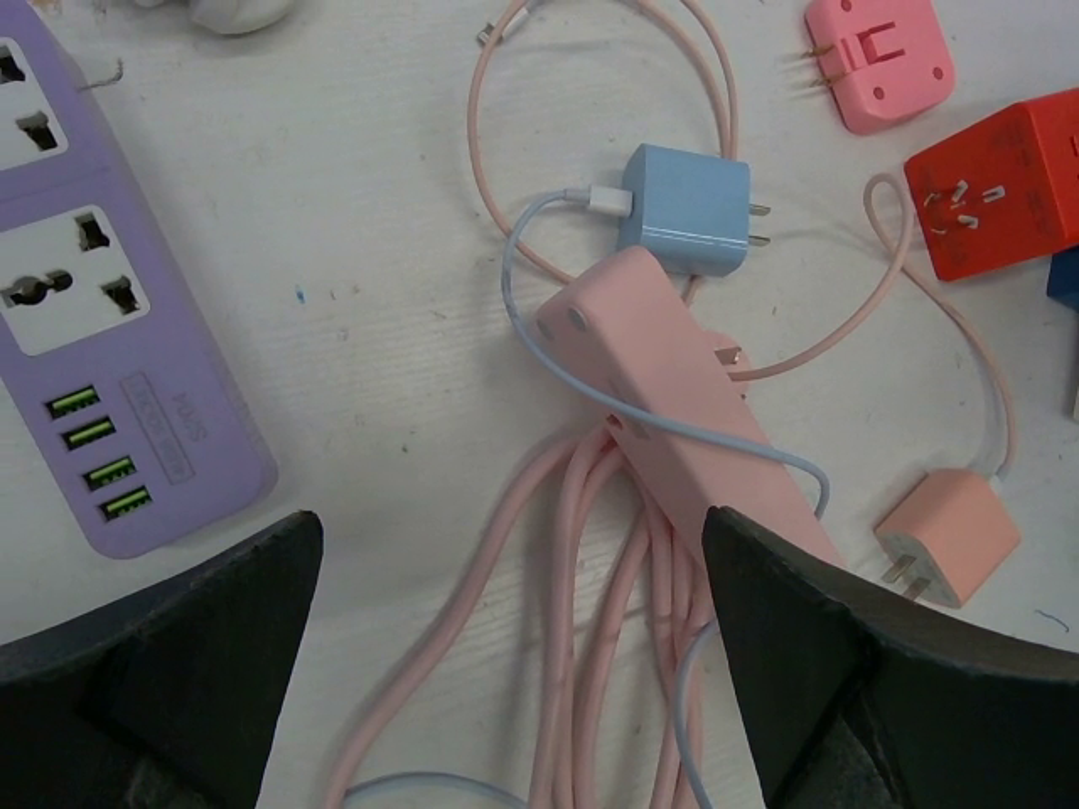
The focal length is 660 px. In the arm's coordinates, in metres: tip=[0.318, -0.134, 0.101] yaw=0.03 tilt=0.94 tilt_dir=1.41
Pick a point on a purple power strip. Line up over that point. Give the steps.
Purple power strip: pixel (132, 408)
Going straight down, the gripper lands at: (460, 495)
Offset right in the picture ~ -0.096 m
Offset up in the picture ~ 0.027 m
Picture right, in the arm's axes = (cos(yaw), sin(yaw)) = (cos(0.03), sin(0.03)) = (1.000, 0.030)
Picture up, in the arm's axes = (-sin(yaw), cos(yaw)) = (-0.030, 1.000)
Move = offset right * picture right + offset up * picture up = -0.096 * (1.000, 0.030) + 0.027 * (-0.030, 1.000) = (-0.097, 0.024) m
Target = tip + move = (0.318, -0.134) + (-0.097, 0.024) = (0.221, -0.110) m
Length of the move = sqrt((-0.097)**2 + 0.024**2) = 0.100 m
Already lined up (within 0.02 m)? 0.100 >= 0.02, so no
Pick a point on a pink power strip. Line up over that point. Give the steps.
Pink power strip: pixel (619, 329)
Going straight down, the gripper lands at: (460, 495)
Offset right in the picture ~ 0.033 m
Offset up in the picture ~ 0.049 m
Picture right, in the arm's axes = (cos(yaw), sin(yaw)) = (cos(0.03), sin(0.03)) = (1.000, 0.030)
Picture up, in the arm's axes = (-sin(yaw), cos(yaw)) = (-0.030, 1.000)
Move = offset right * picture right + offset up * picture up = 0.033 * (1.000, 0.030) + 0.049 * (-0.030, 1.000) = (0.032, 0.050) m
Target = tip + move = (0.318, -0.134) + (0.032, 0.050) = (0.350, -0.084) m
Length of the move = sqrt(0.032**2 + 0.050**2) = 0.059 m
Already lined up (within 0.02 m)? 0.059 >= 0.02, so no
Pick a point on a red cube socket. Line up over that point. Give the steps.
Red cube socket: pixel (995, 189)
Going straight down, the gripper lands at: (460, 495)
Offset right in the picture ~ 0.209 m
Offset up in the picture ~ 0.122 m
Picture right, in the arm's axes = (cos(yaw), sin(yaw)) = (cos(0.03), sin(0.03)) = (1.000, 0.030)
Picture up, in the arm's axes = (-sin(yaw), cos(yaw)) = (-0.030, 1.000)
Move = offset right * picture right + offset up * picture up = 0.209 * (1.000, 0.030) + 0.122 * (-0.030, 1.000) = (0.205, 0.128) m
Target = tip + move = (0.318, -0.134) + (0.205, 0.128) = (0.523, -0.006) m
Length of the move = sqrt(0.205**2 + 0.128**2) = 0.242 m
Already lined up (within 0.02 m)? 0.242 >= 0.02, so no
